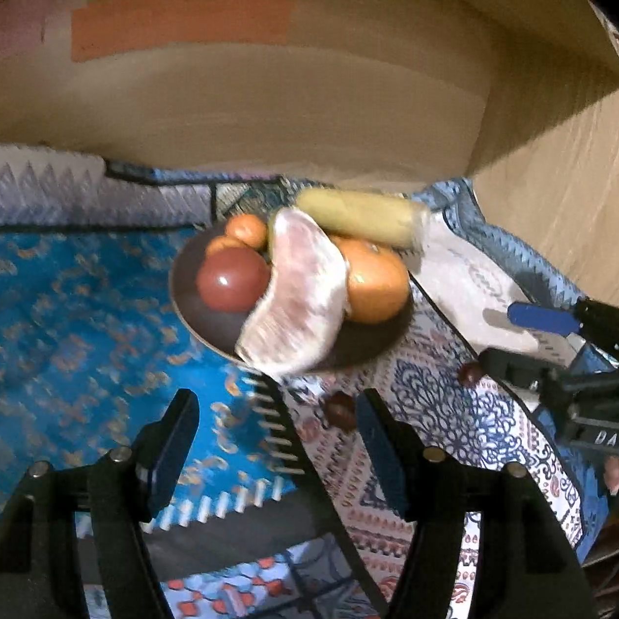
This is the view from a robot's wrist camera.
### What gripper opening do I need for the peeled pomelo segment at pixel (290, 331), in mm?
47 mm

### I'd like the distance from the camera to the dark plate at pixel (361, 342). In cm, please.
20.4 cm

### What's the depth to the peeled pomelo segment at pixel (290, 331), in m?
0.164 m

